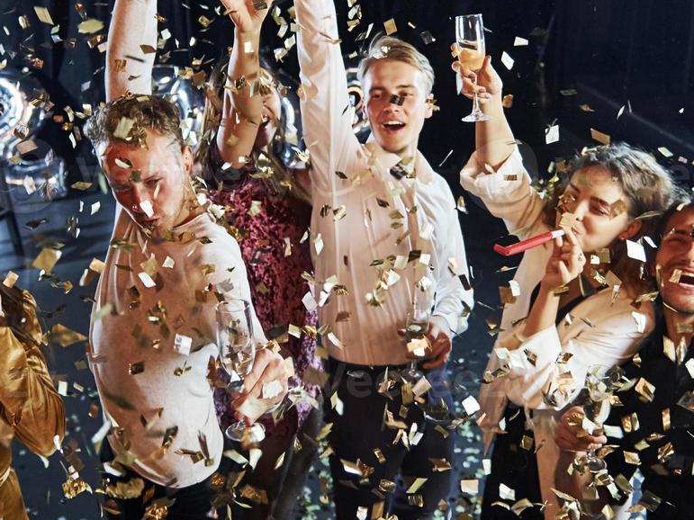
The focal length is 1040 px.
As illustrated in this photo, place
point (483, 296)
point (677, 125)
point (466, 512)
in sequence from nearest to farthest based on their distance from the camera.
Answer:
1. point (466, 512)
2. point (483, 296)
3. point (677, 125)

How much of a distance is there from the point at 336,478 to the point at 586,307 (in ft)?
2.78

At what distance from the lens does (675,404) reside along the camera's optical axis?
2206 millimetres

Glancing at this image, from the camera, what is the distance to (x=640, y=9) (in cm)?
636

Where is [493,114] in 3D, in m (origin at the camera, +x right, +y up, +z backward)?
(0.39, 0.38, -2.74)

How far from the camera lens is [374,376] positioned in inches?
108

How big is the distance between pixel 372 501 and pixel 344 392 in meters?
0.29

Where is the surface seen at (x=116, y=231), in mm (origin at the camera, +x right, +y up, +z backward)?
(-545, 67, -2445)

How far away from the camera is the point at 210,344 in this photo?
7.50 ft

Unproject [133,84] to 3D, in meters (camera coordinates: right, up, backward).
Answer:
(-0.52, 0.43, -2.51)

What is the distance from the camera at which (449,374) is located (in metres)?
4.24

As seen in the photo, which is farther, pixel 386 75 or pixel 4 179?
pixel 4 179

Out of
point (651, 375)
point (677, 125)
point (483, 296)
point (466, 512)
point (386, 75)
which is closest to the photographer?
point (651, 375)

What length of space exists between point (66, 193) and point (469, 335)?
302 cm

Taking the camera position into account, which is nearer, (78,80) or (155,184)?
(155,184)

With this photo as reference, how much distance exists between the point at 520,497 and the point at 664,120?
4.21 metres

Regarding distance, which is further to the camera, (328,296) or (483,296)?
(483,296)

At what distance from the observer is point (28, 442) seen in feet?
7.07

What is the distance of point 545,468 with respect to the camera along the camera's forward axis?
238 cm

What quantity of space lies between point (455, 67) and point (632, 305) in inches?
37.3

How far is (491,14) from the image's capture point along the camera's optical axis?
249 inches

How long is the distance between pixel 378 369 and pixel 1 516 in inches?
40.4

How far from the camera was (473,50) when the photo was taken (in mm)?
2802
